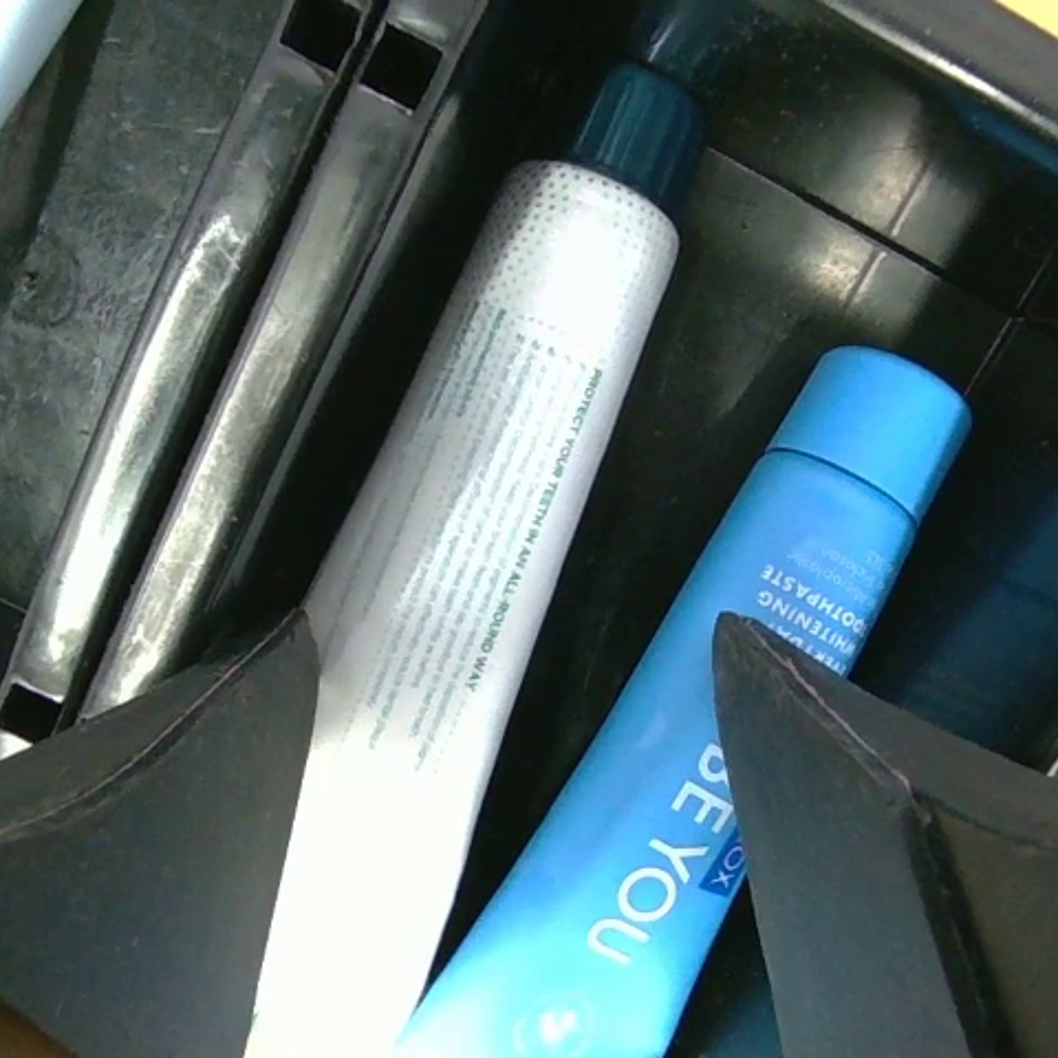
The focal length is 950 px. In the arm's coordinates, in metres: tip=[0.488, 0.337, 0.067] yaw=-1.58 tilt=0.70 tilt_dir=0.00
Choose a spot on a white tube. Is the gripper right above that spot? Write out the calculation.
White tube: pixel (430, 594)
Going straight down, the gripper lands at: (484, 638)
Gap right in the image ≈ -0.008 m
Gap up in the image ≈ 0.009 m
Image right, in the arm's axes = (cos(yaw), sin(yaw)) = (cos(-1.58), sin(-1.58)) = (-0.009, -1.000)
Image up, in the arm's axes = (-sin(yaw), cos(yaw)) = (1.000, -0.009)
Move = gap right × image right + gap up × image up = -0.008 × (-0.009, -1.000) + 0.009 × (1.000, -0.009) = (0.009, 0.008) m
Target = tip + move = (0.488, 0.337) + (0.009, 0.008) = (0.497, 0.345) m
Distance to move = √(0.009² + 0.008²) = 0.012 m
Lined up (within 0.02 m)? 0.012 < 0.02, so yes
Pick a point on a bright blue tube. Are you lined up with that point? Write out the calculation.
Bright blue tube: pixel (567, 979)
Going straight down, the gripper lands at: (484, 638)
Gap right in the image ≈ 0.013 m
Gap up in the image ≈ -0.058 m
Image right, in the arm's axes = (cos(yaw), sin(yaw)) = (cos(-1.58), sin(-1.58)) = (-0.009, -1.000)
Image up, in the arm's axes = (-sin(yaw), cos(yaw)) = (1.000, -0.009)
Move = gap right × image right + gap up × image up = 0.013 × (-0.009, -1.000) + (-0.058) × (1.000, -0.009) = (-0.058, -0.012) m
Target = tip + move = (0.488, 0.337) + (-0.058, -0.012) = (0.430, 0.325) m
Distance to move = √((-0.058)² + (-0.012)²) = 0.059 m
Lined up (within 0.02 m)? 0.059 ≥ 0.02, so no
